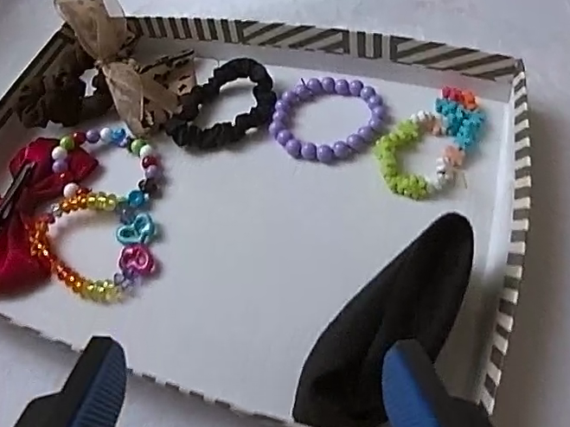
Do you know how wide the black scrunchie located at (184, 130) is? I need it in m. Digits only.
0.073

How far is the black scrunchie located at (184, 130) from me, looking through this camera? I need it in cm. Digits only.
31.2

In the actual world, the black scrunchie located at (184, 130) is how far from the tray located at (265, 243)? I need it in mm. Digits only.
88

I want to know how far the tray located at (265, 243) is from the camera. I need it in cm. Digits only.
27.6

